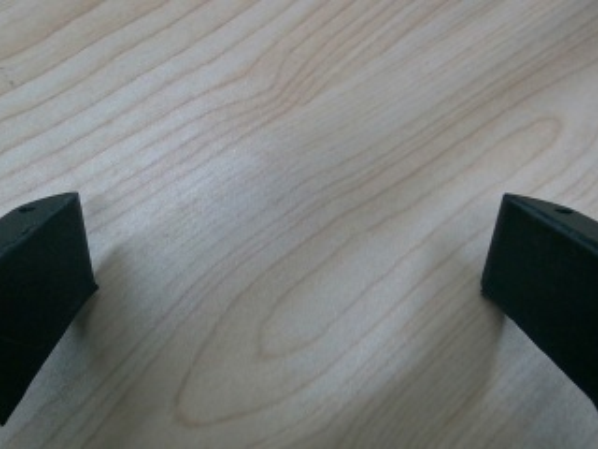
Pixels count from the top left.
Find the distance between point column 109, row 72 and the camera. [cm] Around 11.5 centimetres.
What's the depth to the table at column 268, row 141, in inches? Maybe 4.4 inches.
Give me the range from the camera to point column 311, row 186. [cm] About 10.9 centimetres.
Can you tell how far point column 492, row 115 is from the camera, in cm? It's roughly 12.2 centimetres from the lens.
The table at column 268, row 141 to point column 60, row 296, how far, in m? I get 0.066 metres.
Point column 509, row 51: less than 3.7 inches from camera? No
